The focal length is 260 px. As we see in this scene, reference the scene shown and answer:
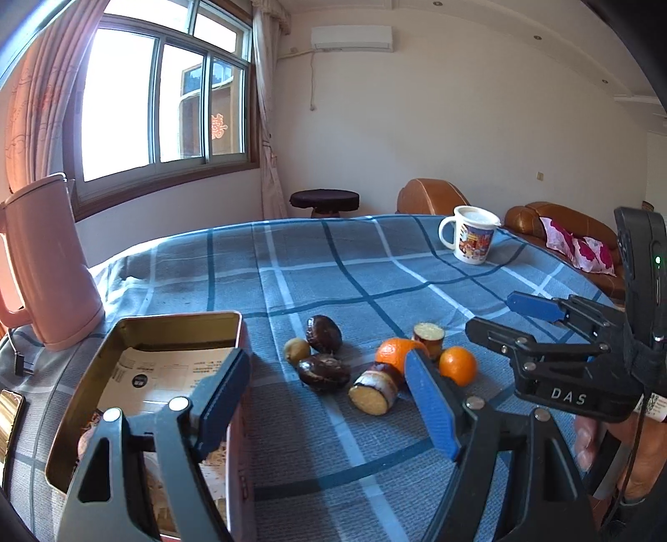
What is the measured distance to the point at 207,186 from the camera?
60.58 inches

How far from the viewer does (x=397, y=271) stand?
1.375ft

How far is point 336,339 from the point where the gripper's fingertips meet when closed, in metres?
0.12

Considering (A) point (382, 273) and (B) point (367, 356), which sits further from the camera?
(A) point (382, 273)

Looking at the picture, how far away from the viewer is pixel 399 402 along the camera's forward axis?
19.5 cm

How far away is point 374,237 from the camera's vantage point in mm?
474

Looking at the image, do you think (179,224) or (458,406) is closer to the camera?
(458,406)

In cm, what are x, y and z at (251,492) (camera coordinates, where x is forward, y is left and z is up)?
(11.9, 4.8, -13.3)

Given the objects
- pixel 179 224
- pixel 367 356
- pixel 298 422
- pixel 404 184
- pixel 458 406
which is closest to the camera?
pixel 458 406

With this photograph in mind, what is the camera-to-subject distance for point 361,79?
6.181 feet

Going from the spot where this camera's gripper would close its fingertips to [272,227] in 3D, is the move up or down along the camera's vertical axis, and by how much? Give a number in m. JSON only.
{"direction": "up", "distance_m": 0.137}

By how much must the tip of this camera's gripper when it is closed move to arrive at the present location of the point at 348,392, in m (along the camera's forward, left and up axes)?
(0.059, -0.018, -0.050)

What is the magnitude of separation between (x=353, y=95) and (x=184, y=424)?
107.25 inches

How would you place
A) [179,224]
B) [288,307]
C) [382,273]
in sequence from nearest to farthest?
[288,307] → [382,273] → [179,224]

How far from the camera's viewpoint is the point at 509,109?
5.399 feet

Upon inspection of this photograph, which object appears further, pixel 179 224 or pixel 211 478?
pixel 179 224

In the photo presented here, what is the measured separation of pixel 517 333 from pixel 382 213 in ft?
8.39

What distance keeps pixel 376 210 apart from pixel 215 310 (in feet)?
8.00

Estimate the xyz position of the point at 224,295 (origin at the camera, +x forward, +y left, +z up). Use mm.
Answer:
(342, 143, -14)

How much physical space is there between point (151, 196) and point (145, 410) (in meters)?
1.31

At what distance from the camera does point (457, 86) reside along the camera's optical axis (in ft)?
5.57

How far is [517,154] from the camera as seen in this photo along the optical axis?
1.86 metres

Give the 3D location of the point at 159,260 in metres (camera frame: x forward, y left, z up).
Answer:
(0.359, 0.277, 0.041)

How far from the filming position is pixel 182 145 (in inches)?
52.24

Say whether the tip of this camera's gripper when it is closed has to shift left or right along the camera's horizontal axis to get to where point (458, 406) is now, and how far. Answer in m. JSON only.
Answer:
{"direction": "right", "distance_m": 0.043}

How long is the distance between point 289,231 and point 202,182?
4.653 feet

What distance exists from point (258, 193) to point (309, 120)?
3.026 ft
